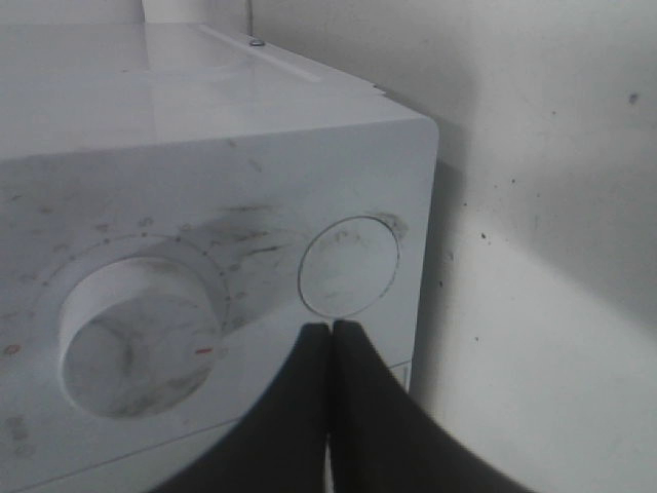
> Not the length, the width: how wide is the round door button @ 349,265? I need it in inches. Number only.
1.4
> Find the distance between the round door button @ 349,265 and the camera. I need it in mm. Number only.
160
